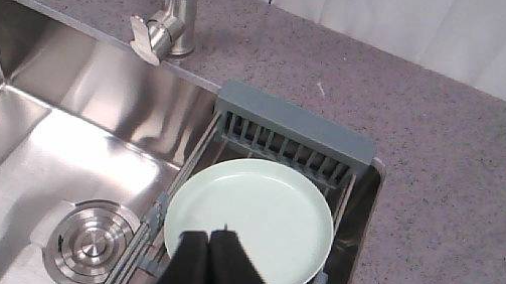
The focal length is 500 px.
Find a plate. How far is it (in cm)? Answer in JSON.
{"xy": [262, 198], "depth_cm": 57.9}
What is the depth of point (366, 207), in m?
0.543
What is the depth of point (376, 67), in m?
0.644
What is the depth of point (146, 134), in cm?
73.6
